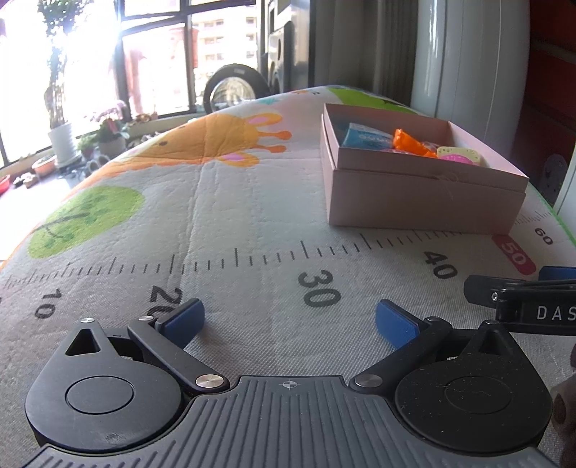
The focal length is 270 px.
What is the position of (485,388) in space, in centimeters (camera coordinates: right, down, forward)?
(5.0, 3.8, 4.6)

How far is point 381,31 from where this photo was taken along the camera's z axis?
0.55 metres

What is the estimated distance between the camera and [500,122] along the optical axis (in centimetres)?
45.7

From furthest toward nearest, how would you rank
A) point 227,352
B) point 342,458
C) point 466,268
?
point 466,268 > point 227,352 > point 342,458

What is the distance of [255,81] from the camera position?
1438 mm

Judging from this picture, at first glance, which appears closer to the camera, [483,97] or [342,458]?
[342,458]

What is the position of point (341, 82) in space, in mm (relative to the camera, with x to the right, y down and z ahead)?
(163, -473, 717)

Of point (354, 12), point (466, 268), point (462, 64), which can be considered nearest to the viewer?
point (466, 268)

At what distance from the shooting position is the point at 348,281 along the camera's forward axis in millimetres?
173

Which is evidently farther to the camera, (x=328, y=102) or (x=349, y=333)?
(x=328, y=102)

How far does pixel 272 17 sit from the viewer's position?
141.3 centimetres

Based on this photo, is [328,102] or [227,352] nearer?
[227,352]

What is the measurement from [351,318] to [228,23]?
2.54 m

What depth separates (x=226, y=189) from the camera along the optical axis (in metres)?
0.27

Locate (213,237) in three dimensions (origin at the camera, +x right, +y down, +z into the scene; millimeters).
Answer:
(-59, 0, 208)

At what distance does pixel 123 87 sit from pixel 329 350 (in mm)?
2796

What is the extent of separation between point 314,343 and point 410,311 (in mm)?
64

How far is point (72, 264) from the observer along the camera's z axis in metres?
0.17

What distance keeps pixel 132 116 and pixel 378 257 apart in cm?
276.4

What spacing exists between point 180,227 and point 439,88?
0.64m

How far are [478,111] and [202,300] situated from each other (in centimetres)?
67.0

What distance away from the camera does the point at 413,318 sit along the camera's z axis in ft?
0.33

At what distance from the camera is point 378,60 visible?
0.62m
